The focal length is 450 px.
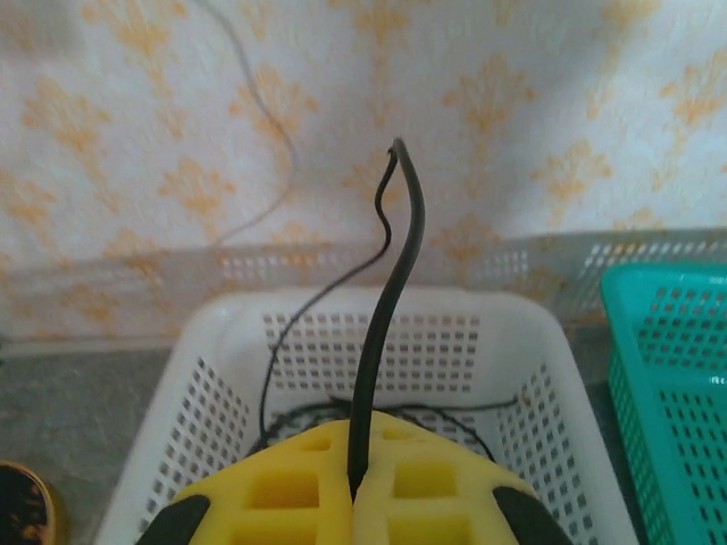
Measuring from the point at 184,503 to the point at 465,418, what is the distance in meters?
0.332

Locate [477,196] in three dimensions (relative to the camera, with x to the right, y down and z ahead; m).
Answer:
(0.094, -0.060, 0.350)

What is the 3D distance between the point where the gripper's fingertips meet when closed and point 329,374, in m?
0.282

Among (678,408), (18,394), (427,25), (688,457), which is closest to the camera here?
(427,25)

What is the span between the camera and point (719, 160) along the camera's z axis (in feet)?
1.073

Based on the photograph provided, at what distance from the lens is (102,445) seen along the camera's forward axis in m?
0.373

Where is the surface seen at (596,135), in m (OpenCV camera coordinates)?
(0.168, -0.097, 0.312)

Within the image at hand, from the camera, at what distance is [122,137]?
31.3 cm

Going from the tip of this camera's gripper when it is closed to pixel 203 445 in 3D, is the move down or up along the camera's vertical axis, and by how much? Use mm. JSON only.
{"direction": "down", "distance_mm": 82}

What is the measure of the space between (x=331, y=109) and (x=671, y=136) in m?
0.241

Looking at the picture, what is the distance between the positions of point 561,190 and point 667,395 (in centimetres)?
19.8

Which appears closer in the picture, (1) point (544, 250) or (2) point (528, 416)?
(2) point (528, 416)

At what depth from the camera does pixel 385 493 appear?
6.2cm

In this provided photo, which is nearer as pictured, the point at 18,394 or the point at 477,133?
the point at 477,133

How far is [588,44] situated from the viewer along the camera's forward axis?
0.885 feet

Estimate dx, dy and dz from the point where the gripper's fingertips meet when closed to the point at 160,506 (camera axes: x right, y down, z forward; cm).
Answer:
(-11.5, 10.0, 16.1)

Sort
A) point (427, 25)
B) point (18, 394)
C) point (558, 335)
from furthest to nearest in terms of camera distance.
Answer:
point (18, 394)
point (558, 335)
point (427, 25)

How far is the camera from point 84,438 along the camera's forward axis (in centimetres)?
37.8

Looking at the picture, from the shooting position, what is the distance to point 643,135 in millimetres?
313

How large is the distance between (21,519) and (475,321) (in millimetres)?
355

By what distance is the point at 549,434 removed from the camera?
0.280 meters

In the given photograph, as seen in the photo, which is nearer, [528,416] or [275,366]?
[528,416]

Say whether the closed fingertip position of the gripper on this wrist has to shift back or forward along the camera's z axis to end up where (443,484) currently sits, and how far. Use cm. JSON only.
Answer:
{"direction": "back", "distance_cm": 2.3}

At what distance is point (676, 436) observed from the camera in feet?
1.149

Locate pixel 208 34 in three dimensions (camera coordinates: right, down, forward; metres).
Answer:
(-0.089, -0.143, 0.265)

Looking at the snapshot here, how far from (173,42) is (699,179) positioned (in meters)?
0.385

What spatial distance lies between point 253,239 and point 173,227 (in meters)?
0.067
